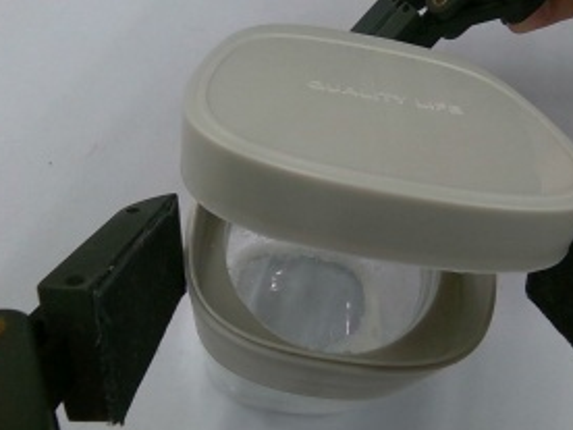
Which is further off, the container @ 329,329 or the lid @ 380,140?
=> The container
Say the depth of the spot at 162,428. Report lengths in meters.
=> 0.174 meters
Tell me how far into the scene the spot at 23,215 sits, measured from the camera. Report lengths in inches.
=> 8.3 inches
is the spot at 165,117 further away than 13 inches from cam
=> No
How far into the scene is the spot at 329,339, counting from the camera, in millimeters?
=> 196 millimeters
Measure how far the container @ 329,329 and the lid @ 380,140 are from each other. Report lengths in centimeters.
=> 13.8 centimeters
